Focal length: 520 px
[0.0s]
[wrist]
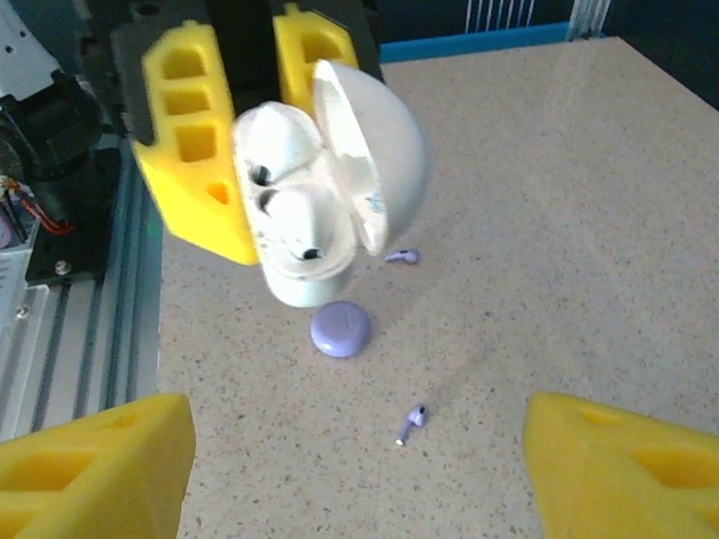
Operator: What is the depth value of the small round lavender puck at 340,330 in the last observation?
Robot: Roughly 417 millimeters
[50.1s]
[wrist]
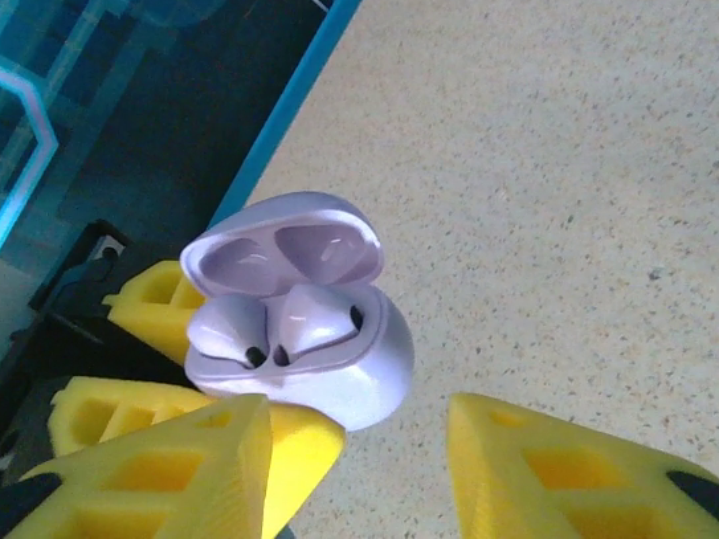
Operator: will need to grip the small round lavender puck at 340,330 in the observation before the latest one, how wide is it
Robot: Roughly 48 millimeters
